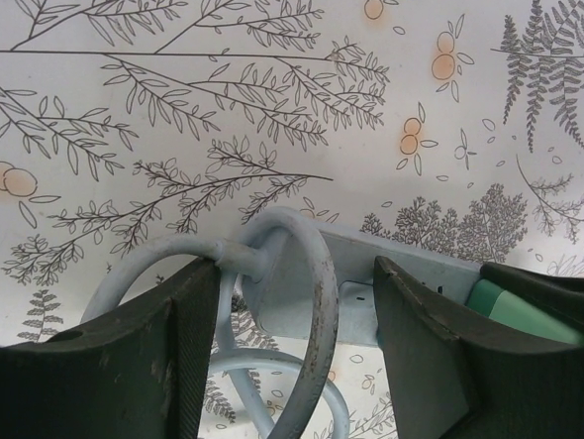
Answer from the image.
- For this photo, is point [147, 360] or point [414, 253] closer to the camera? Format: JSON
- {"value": "point [147, 360]"}
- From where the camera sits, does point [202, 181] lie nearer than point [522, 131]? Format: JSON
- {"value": true}
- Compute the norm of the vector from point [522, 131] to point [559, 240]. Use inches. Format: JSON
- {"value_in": 3.3}
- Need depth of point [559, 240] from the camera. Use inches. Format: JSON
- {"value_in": 9.4}
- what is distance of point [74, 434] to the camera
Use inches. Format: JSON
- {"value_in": 2.4}
